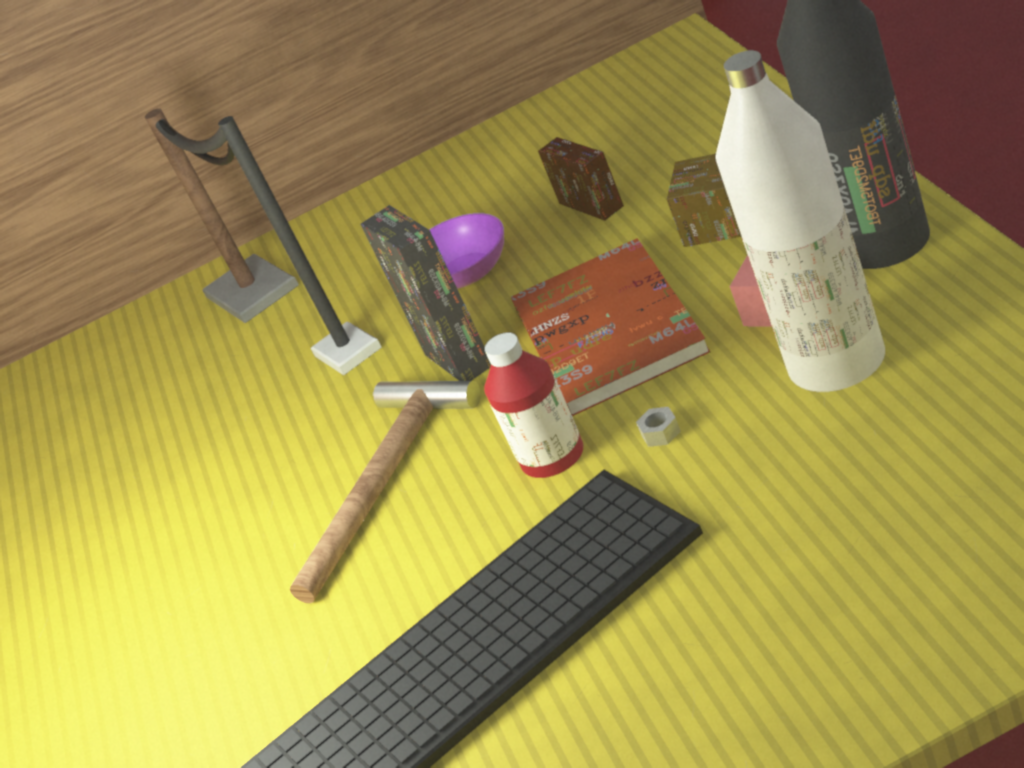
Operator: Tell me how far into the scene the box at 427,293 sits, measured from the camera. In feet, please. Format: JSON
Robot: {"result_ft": 5.3}
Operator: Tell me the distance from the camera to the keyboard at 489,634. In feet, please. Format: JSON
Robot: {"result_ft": 4.5}
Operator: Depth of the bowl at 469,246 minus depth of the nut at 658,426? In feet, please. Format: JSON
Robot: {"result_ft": 1.2}
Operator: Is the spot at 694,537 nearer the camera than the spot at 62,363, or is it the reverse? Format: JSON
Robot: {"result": "spot at 694,537"}
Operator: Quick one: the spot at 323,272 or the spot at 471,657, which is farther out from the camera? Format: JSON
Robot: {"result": "spot at 323,272"}
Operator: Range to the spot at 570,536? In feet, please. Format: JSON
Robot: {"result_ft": 4.7}
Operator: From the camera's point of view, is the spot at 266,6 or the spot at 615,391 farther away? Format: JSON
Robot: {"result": "spot at 266,6"}
